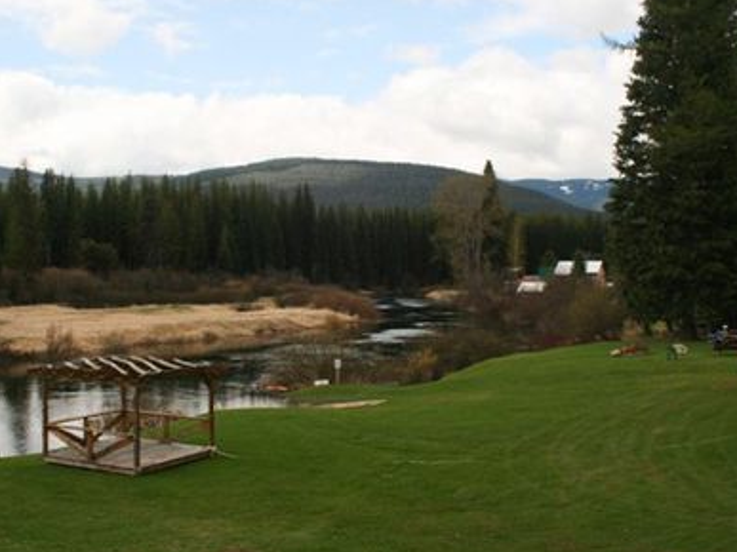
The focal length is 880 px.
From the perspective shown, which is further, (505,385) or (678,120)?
(678,120)

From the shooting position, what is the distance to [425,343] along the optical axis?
2140 inches

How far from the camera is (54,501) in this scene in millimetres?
15348

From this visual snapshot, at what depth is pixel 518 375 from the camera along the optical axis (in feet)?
102

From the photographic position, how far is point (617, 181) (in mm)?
40325

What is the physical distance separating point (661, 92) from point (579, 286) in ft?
59.3

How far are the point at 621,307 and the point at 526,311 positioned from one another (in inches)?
677

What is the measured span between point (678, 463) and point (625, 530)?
418cm

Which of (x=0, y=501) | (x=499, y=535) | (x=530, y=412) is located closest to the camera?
(x=499, y=535)

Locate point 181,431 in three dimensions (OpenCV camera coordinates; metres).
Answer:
(-4.77, 3.97, 22.39)

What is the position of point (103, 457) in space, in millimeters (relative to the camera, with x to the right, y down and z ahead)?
(-5519, 3793, 18220)

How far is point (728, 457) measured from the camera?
16.7m

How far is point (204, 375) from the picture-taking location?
20.1m

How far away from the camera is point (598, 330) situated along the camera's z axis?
4642 cm

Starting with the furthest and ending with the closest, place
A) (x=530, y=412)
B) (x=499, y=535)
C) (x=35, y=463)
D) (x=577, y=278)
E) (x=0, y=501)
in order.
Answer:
(x=577, y=278) → (x=530, y=412) → (x=35, y=463) → (x=0, y=501) → (x=499, y=535)

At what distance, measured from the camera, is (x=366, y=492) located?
610 inches

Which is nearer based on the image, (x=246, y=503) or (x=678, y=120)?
(x=246, y=503)

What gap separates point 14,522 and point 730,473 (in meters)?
12.2

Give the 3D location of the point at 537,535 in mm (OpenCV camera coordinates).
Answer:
(2454, 3770, 12799)

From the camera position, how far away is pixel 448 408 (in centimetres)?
2438

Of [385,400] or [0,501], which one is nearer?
[0,501]

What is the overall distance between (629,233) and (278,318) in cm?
4086

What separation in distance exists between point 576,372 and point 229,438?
13692 millimetres
